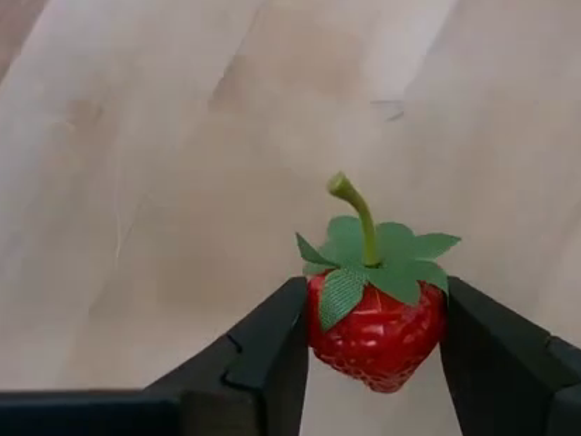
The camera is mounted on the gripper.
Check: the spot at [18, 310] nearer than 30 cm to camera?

yes

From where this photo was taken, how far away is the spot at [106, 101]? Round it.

around 12 cm

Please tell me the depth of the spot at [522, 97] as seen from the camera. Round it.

around 13 cm

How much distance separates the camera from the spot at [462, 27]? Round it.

around 12 cm

